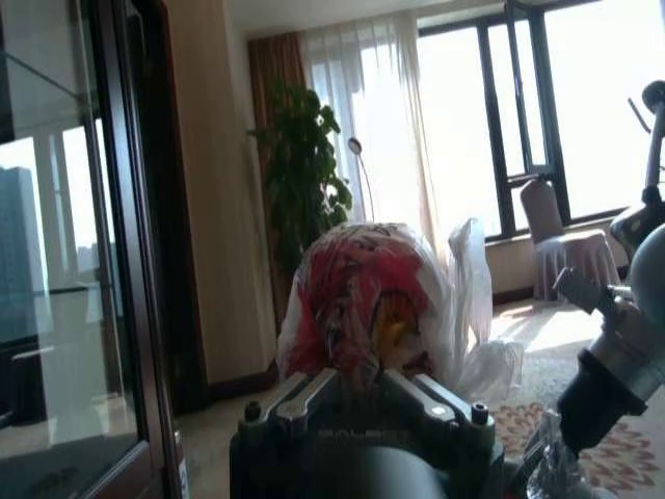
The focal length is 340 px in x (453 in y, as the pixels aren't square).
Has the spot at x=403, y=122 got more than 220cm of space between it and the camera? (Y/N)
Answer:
Y.
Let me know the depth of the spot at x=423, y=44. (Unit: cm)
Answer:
356cm.
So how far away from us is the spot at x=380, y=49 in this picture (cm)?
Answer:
341cm.
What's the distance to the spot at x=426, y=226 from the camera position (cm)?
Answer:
330cm.
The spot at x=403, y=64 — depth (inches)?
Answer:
134in.
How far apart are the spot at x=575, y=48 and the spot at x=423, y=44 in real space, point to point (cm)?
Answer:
166cm.
